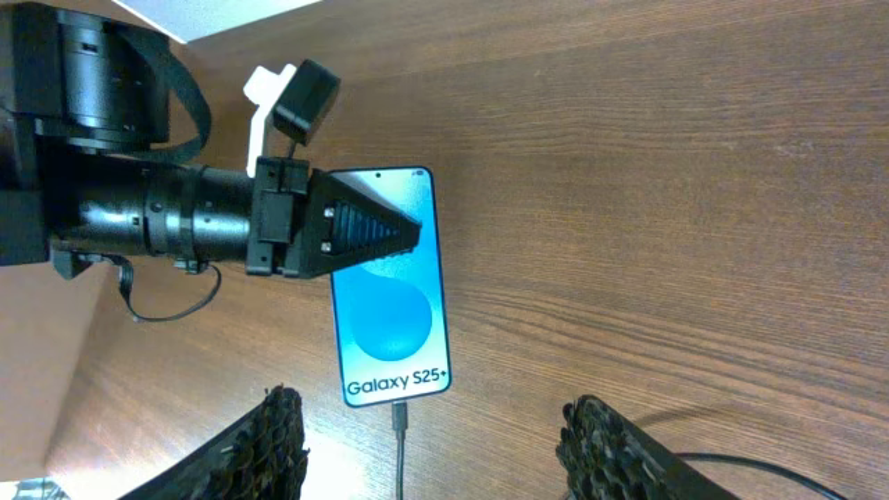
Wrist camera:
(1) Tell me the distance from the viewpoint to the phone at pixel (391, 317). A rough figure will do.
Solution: Around 12 in.
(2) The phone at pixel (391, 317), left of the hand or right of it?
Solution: It's left for the phone at pixel (391, 317).
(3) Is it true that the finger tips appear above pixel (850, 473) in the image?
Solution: Yes.
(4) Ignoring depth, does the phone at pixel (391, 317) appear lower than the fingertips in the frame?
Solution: No.
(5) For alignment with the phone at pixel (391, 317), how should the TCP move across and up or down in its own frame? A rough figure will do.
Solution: The gripper should go 1 in left and 4 in down.
